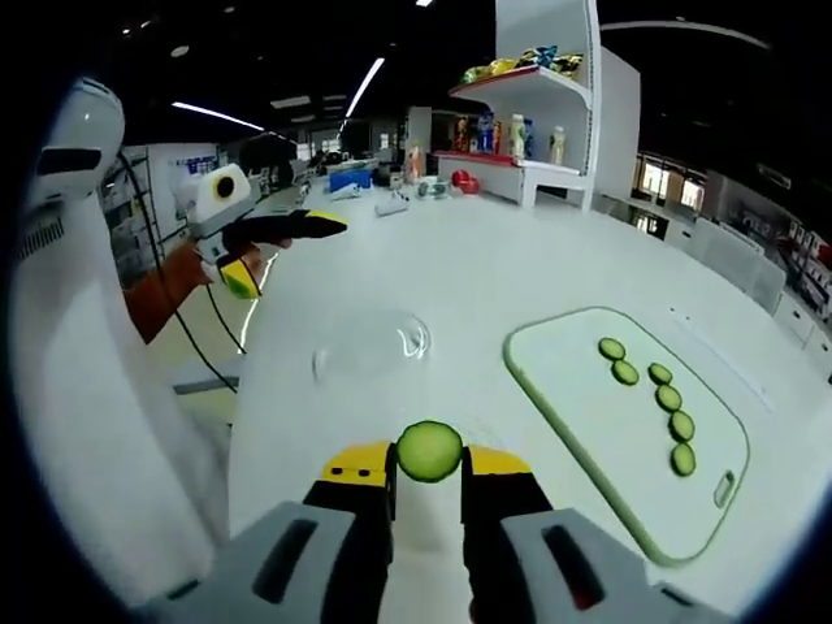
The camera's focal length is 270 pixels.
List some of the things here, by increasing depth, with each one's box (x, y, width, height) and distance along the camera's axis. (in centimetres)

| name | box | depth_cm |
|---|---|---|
| white plastic bottle | [510, 113, 15, 47] | 76.8 |
| white plastic bottle | [550, 126, 16, 39] | 84.8 |
| red apple | [459, 178, 21, 17] | 94.3 |
| blue box | [329, 169, 43, 23] | 111.7 |

